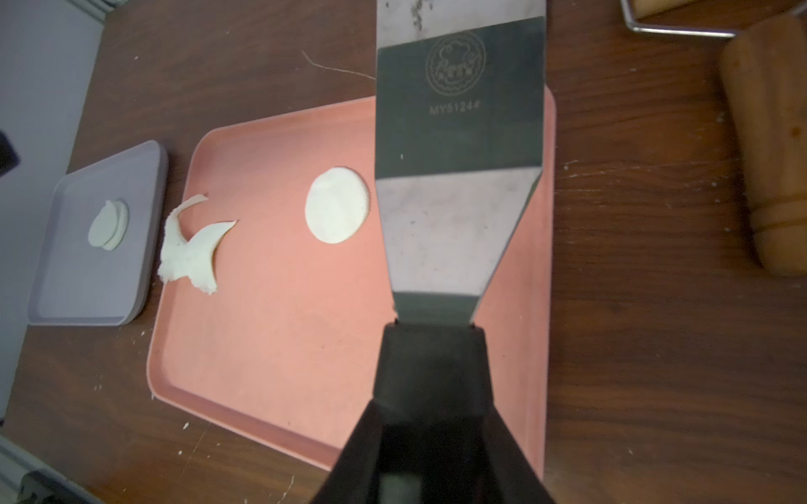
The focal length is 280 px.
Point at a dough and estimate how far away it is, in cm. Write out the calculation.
Location: (337, 202)
Endpoints: (315, 236), (357, 173)
Size in pixels = sqrt((357 - 315)**2 + (236 - 173)**2) = 76 px
Actual size ~ 6.5 cm
Depth = focal length * actual size / size in pixels = 280 * 6.5 / 76 = 23.9 cm
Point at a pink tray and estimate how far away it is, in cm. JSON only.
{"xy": [265, 352], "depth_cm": 25.4}
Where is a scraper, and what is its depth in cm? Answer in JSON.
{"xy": [449, 123], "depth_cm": 8.3}
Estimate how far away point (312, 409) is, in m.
0.224
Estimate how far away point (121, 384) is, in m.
0.326
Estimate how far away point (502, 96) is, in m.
0.079
